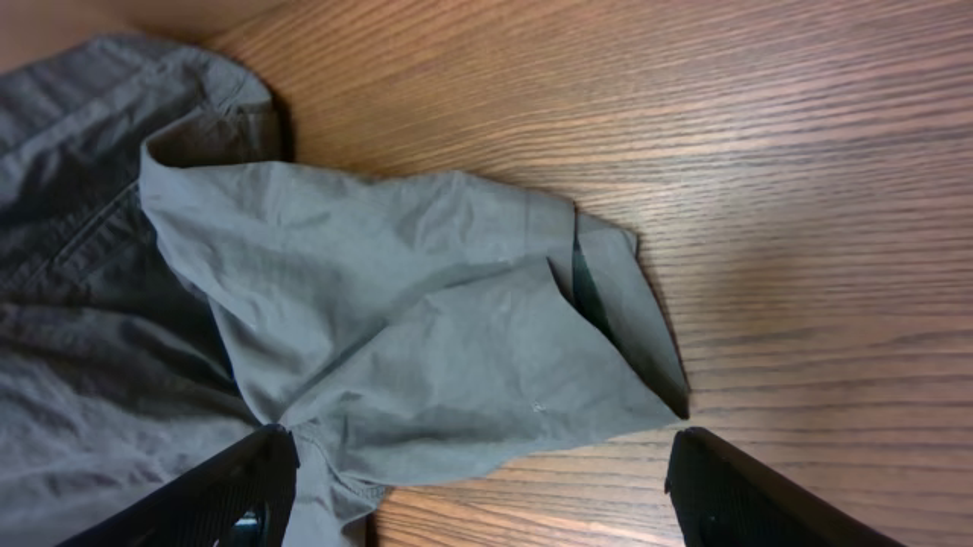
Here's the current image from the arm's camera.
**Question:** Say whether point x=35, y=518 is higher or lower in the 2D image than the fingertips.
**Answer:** lower

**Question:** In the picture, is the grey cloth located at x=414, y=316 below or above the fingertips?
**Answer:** above

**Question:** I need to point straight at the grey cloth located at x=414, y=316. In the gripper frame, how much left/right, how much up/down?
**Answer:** left by 41 mm, then down by 74 mm

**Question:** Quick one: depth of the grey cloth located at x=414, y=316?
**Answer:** 291 mm

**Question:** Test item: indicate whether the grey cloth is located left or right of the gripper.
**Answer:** left

